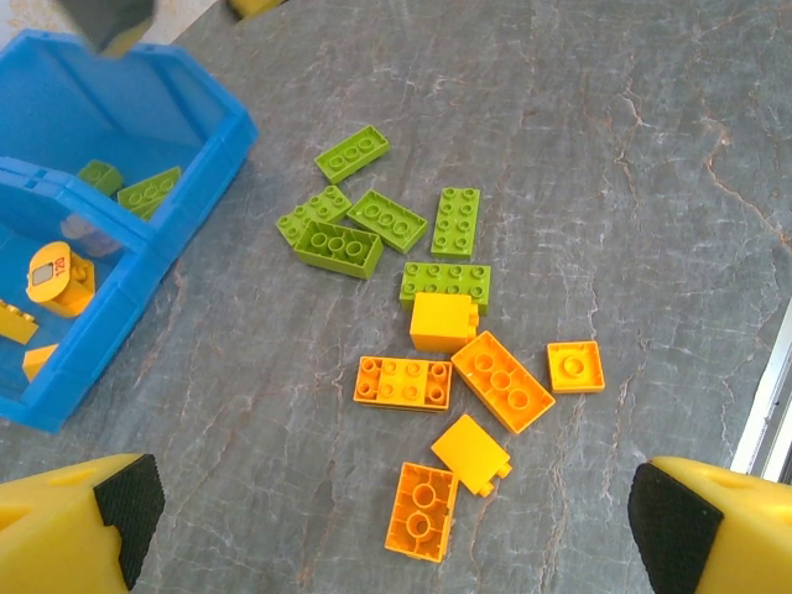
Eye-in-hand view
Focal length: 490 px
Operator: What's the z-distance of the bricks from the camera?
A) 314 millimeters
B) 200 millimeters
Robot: A
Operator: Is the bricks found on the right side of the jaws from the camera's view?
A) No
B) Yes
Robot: B
